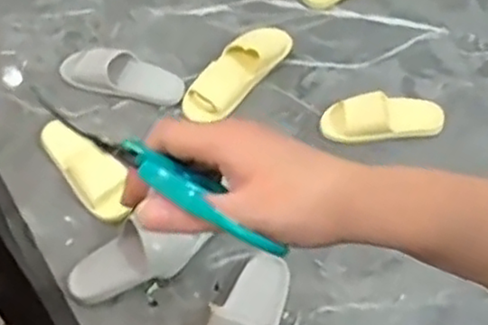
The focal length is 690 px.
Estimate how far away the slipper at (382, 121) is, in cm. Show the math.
Edges: (319, 123), (443, 110)
True size across the line of sight ~ 25.7 cm
Size in pixels = sqrt((443 - 319)**2 + (123 - 110)**2) = 125 px
Depth = focal length * true size / size in pixels = 690 * 25.7 / 125 = 141.9 cm
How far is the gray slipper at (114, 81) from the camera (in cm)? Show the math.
Edges: (62, 62), (184, 88)
True size across the line of sight ~ 26.7 cm
Size in pixels = sqrt((184 - 62)**2 + (88 - 62)**2) = 125 px
Depth = focal length * true size / size in pixels = 690 * 26.7 / 125 = 147.4 cm
